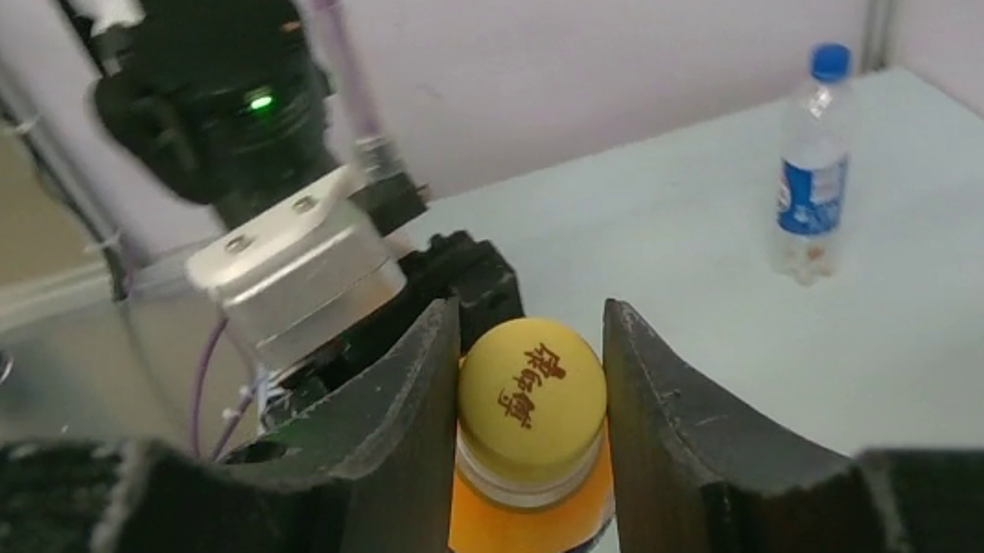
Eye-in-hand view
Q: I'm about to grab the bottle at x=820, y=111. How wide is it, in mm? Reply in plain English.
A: The width across the bottle at x=820, y=111 works out to 57 mm.
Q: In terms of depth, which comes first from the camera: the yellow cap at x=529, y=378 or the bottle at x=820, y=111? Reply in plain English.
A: Comparing how far the yellow cap at x=529, y=378 and the bottle at x=820, y=111 are from the camera, the nearer is the yellow cap.
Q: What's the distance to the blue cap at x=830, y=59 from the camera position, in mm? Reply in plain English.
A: The blue cap at x=830, y=59 appears at a camera distance of 560 mm.
